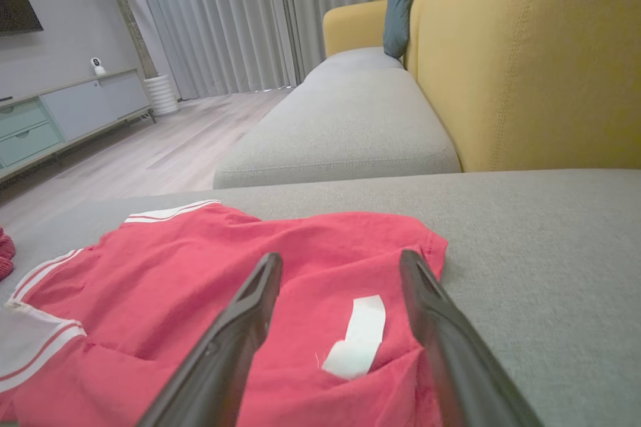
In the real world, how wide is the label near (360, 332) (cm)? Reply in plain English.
From the image, the width of the label near (360, 332) is estimated at 2.4 cm.
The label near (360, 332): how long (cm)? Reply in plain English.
End to end, the label near (360, 332) spans about 6.1 cm.
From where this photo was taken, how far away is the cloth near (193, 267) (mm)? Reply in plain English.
The cloth near (193, 267) has a depth from the camera of 284 mm.
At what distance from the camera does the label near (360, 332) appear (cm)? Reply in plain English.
The label near (360, 332) lies at roughly 19.3 cm from the camera.
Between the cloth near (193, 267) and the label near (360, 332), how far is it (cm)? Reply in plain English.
From the label near (360, 332) to the cloth near (193, 267) it is 18.3 cm.
